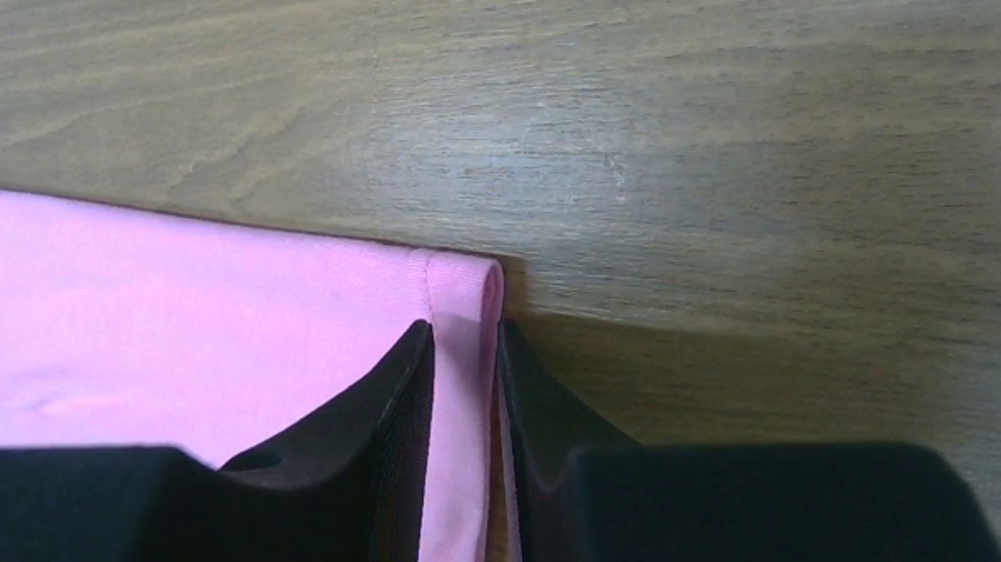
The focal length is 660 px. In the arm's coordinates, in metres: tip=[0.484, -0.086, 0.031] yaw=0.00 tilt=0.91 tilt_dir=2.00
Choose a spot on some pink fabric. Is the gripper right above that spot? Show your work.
Pink fabric: at (107, 324)
Spot straight below the gripper: (475, 331)
Gap right in the image ≈ -0.155 m
Gap up in the image ≈ -0.011 m
Image right, in the arm's axes = (cos(yaw), sin(yaw)) = (cos(0.00), sin(0.00)) = (1.000, 0.000)
Image up, in the arm's axes = (-sin(yaw), cos(yaw)) = (0.000, 1.000)
Move = gap right · image right + gap up · image up = -0.155 · (1.000, 0.000) + (-0.011) · (0.000, 1.000) = (-0.155, -0.011) m
Goal = tip + move = (0.484, -0.086) + (-0.155, -0.011) = (0.329, -0.097) m
Distance to move = √((-0.155)² + (-0.011)²) = 0.155 m
Lined up (within 0.02 m)? 0.155 ≥ 0.02, so no
